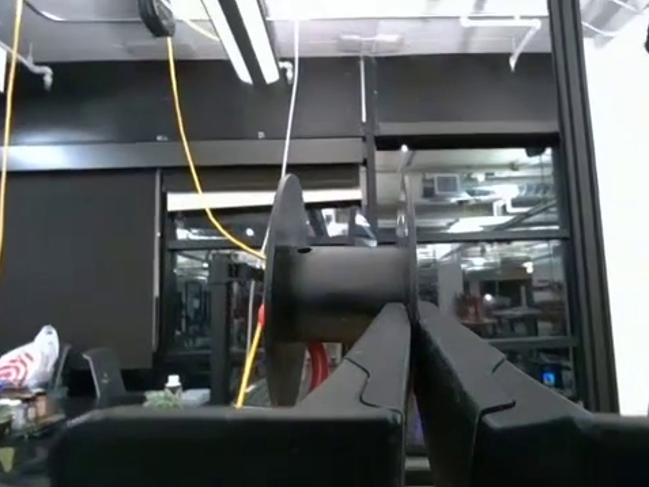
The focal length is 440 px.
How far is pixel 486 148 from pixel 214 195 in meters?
2.30

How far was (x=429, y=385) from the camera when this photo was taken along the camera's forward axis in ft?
0.26

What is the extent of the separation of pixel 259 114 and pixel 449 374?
3.73m

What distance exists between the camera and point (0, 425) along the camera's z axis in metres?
1.87

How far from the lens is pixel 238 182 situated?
11.671 feet

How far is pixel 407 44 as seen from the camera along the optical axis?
11.547 feet

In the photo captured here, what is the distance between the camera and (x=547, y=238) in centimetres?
351.4

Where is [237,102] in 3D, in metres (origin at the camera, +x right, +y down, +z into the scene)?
(-0.699, -1.142, 3.636)

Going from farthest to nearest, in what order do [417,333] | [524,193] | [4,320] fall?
[524,193], [4,320], [417,333]

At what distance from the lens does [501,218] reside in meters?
3.69

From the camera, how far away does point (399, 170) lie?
3765 mm

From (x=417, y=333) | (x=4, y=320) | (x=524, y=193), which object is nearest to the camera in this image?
(x=417, y=333)

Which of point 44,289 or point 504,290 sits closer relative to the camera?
point 44,289

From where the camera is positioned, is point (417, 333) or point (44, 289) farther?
point (44, 289)

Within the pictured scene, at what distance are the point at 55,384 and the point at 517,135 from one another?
3.83 metres

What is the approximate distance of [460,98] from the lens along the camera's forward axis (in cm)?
352.2

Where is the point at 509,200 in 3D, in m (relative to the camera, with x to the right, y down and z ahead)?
(1.601, -0.371, 3.695)

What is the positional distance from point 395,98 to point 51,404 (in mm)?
3041

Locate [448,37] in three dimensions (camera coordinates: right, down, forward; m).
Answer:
(0.990, -1.646, 3.446)

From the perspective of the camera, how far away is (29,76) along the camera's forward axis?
3.72 m

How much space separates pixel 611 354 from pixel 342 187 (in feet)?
10.17

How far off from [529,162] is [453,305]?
1415 millimetres

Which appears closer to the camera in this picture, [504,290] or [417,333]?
[417,333]
